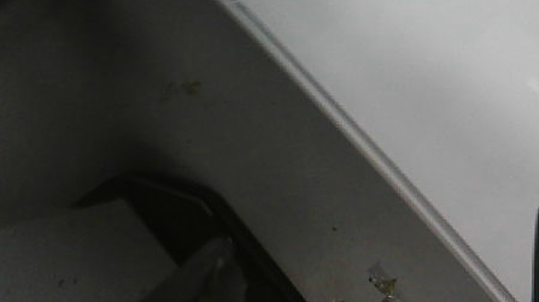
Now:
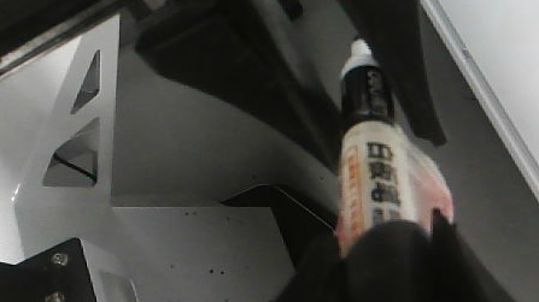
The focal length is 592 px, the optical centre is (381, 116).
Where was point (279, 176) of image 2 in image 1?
[131, 162]
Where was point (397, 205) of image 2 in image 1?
moved
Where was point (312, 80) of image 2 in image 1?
moved
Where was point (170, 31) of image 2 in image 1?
moved
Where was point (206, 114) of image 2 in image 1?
[31, 118]
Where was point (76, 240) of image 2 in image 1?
out of view
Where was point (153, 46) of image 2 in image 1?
moved
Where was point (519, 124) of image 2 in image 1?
[314, 66]
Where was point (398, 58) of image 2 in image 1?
moved
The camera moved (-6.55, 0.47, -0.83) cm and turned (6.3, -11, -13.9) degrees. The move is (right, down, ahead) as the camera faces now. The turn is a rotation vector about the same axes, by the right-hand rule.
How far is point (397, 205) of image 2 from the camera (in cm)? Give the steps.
In image 1: it moved, so can't triangulate
Estimated depth ≈ 12.2 cm
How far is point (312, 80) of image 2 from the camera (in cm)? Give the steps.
In image 1: it moved, so can't triangulate
Estimated depth ≈ 15.5 cm
